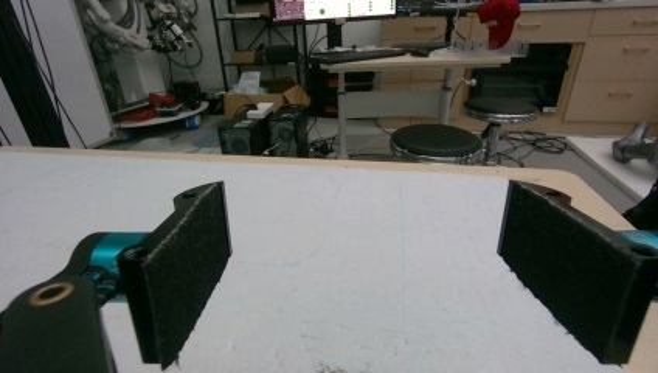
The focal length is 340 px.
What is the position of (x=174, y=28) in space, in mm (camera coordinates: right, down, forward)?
(-1281, -1303, 2781)

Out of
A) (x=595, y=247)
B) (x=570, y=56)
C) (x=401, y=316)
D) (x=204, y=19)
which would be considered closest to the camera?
(x=595, y=247)

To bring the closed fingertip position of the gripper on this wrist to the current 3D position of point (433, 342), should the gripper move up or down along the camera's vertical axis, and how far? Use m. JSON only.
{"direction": "down", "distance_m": 0.092}

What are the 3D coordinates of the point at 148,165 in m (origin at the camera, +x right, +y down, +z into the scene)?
(-0.262, -0.029, 0.486)

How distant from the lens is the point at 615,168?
1973 mm

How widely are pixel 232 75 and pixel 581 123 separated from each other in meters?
3.014

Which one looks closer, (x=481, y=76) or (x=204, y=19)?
(x=481, y=76)

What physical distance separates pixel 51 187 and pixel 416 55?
1479 millimetres

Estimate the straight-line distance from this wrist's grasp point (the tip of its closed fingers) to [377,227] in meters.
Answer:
0.221

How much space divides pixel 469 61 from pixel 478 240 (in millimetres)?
1309

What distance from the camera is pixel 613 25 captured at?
84.77 inches

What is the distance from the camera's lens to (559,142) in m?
2.479

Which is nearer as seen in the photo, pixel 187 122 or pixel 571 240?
pixel 571 240

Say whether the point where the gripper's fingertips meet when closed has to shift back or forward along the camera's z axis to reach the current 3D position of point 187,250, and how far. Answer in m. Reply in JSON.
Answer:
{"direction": "back", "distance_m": 0.036}

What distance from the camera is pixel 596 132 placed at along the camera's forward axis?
2.450 m

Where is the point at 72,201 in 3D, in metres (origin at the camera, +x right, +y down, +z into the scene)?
(-0.302, 0.018, 0.394)

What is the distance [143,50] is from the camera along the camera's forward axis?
259.8 cm

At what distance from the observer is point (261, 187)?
412 millimetres

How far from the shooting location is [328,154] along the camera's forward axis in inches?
87.07

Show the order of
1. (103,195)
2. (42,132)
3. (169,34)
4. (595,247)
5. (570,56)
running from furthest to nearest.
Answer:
1. (169,34)
2. (570,56)
3. (42,132)
4. (103,195)
5. (595,247)

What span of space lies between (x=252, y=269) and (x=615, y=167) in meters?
2.479

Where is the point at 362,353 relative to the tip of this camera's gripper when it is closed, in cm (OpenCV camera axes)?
(1.2, 9.7, 9.5)

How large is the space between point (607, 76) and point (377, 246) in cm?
282.9

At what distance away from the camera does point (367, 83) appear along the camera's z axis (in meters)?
2.507

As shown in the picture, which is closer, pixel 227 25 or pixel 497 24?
pixel 497 24

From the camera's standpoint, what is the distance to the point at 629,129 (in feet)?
7.838

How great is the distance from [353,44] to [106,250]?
10.560ft
